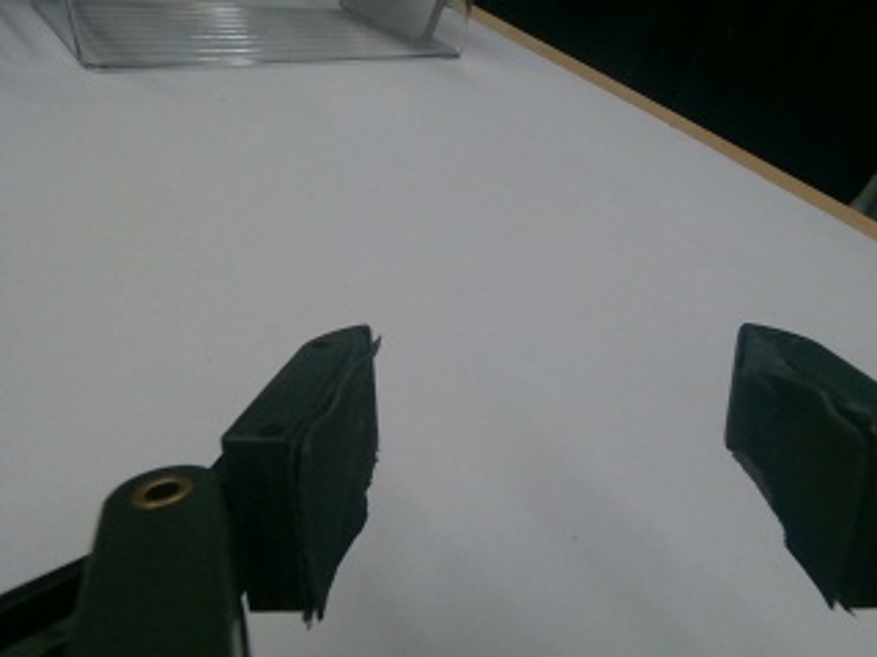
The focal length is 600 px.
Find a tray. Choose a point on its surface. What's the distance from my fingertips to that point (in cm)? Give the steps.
Where the fingertips would meet: pixel (547, 362), depth ≈ 11.2 cm
Tray: pixel (250, 34), depth ≈ 36.9 cm
Forward = object depth − fingertip depth = 36.9 − 11.2 = 25.7 cm
Right of the fingertips ≈ -16.4 cm
Down from the fingertips ≈ -19.0 cm
Total distance = √(forward² + right² + down²) = √(25.7² + (-16.4)² + (-19.0)²) = 35.9 cm
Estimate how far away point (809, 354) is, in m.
0.088
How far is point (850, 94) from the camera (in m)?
1.450
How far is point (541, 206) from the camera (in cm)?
30.6
